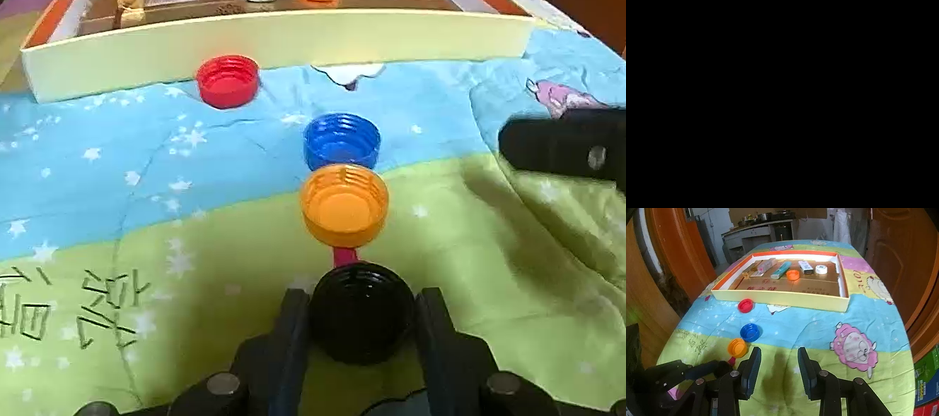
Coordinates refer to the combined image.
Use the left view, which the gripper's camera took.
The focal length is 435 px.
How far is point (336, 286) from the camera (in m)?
0.117
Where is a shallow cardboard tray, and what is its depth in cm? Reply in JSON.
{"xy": [271, 42], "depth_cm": 20.6}
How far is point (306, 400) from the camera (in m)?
0.109
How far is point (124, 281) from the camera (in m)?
0.123
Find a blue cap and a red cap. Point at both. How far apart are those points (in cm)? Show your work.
Blue cap: pixel (342, 141), depth ≈ 18.2 cm
Red cap: pixel (227, 81), depth ≈ 20.0 cm
Difference in the image plane ≈ 6.6 cm
Depth difference = 20.0 - 18.2 = 1.8 cm
Distance = √(difference in the image plane² + depth difference²) = √(6.6² + 1.8²) = 6.8 cm
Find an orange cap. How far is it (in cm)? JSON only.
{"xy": [344, 204], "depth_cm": 14.8}
